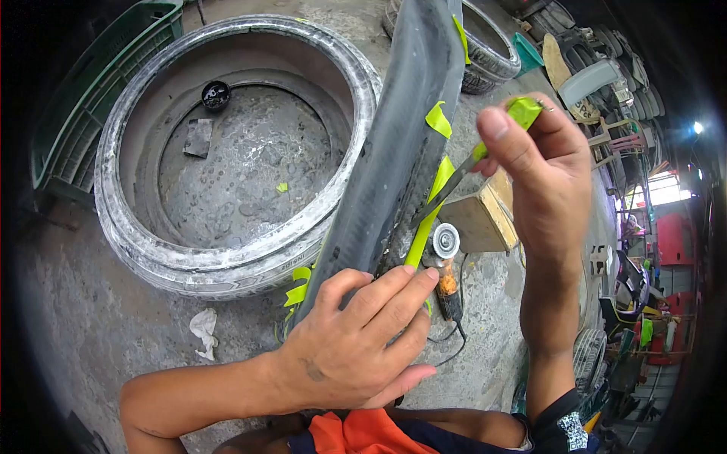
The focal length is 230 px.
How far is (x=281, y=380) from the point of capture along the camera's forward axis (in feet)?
0.497

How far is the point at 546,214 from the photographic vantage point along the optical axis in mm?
106

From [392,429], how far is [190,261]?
379 mm

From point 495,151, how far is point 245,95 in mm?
640

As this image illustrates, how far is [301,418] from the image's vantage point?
0.390m

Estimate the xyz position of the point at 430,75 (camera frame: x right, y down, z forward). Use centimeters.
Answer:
(5.7, -15.9, 18.1)

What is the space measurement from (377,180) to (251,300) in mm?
411

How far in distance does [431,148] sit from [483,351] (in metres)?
0.786

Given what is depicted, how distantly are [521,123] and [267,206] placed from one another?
49.9 centimetres

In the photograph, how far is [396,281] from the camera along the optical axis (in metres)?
0.162

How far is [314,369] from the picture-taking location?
0.147m

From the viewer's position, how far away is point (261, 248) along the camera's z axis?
27.5cm

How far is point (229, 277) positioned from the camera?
0.822 feet

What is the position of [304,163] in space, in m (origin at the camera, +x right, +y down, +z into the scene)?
(-0.161, -0.180, 0.522)

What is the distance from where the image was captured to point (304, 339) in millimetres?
160

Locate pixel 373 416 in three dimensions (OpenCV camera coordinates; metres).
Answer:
(0.002, 0.304, 0.311)

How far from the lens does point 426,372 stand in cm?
17.2

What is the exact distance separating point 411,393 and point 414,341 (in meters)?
0.569
